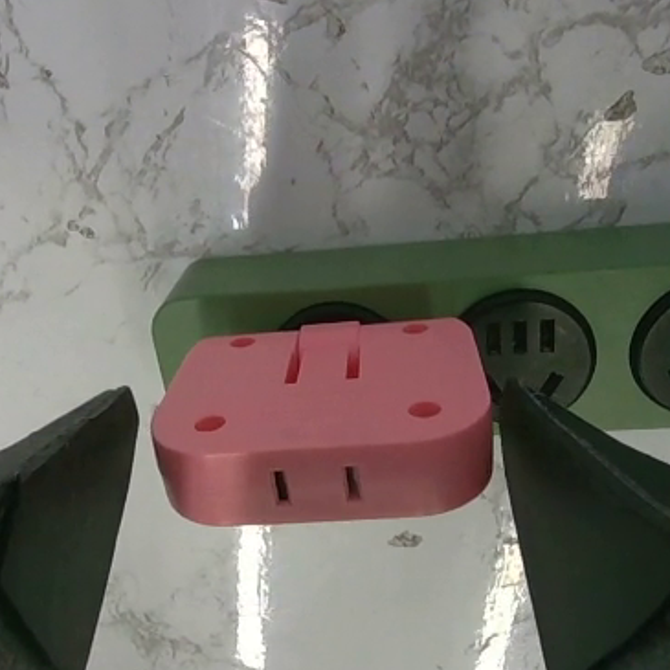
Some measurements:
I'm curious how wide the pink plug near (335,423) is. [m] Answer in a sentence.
For the pink plug near (335,423), the width is 0.062 m.
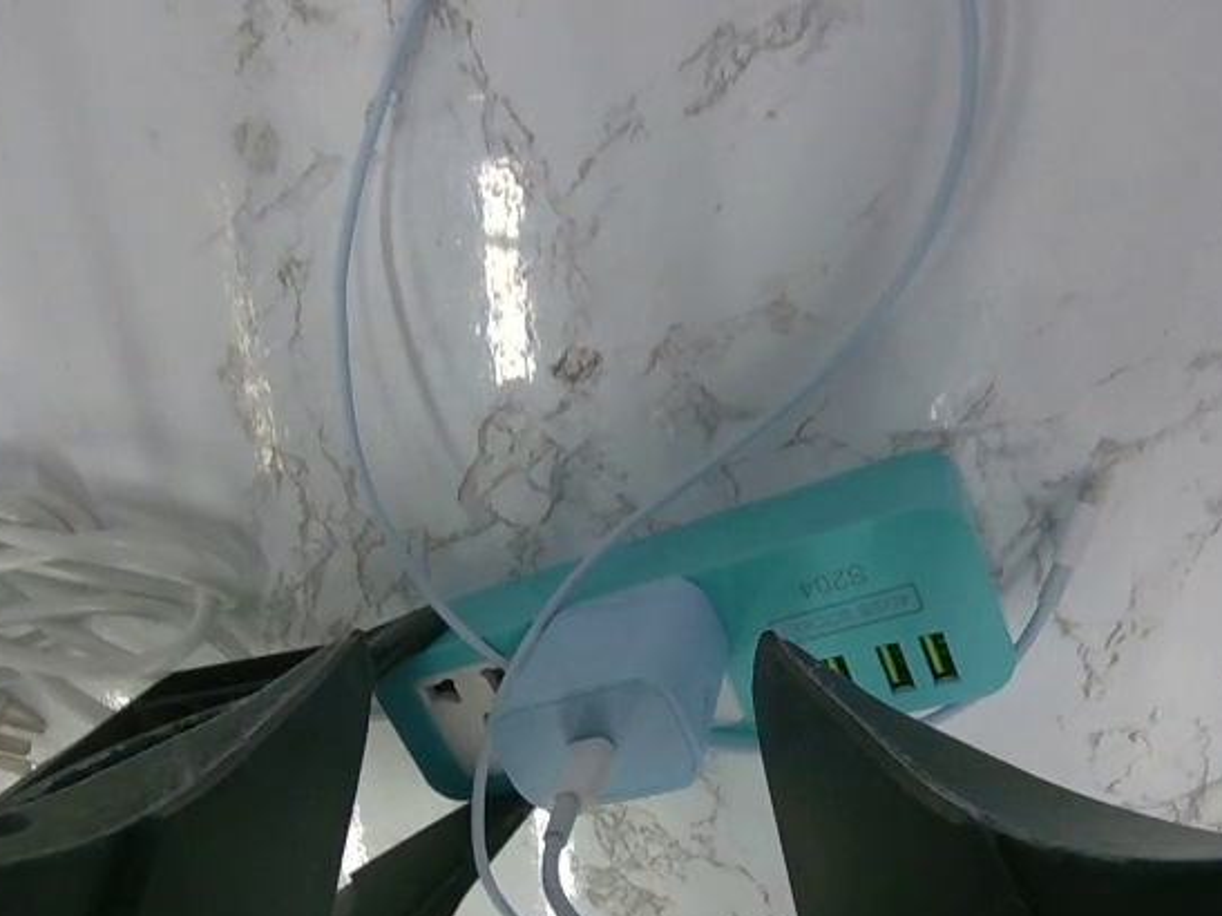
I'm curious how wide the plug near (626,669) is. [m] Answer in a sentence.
For the plug near (626,669), the width is 0.051 m.
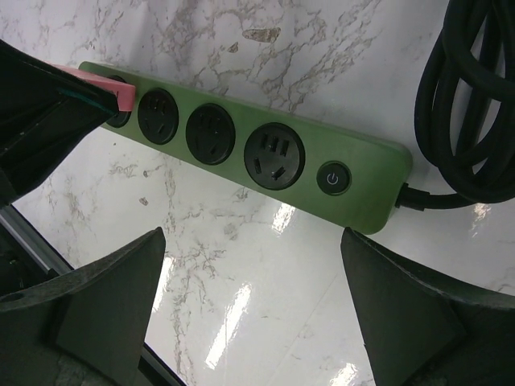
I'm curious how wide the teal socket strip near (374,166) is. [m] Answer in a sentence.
For the teal socket strip near (374,166), the width is 0.046 m.
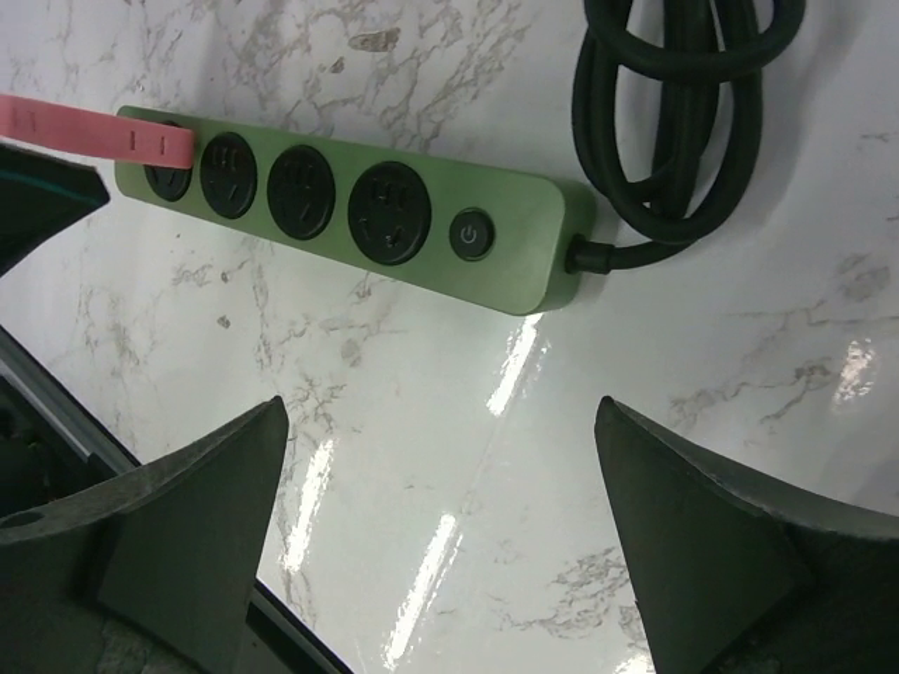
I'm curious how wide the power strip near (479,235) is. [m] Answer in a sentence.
For the power strip near (479,235), the width is 0.044 m.
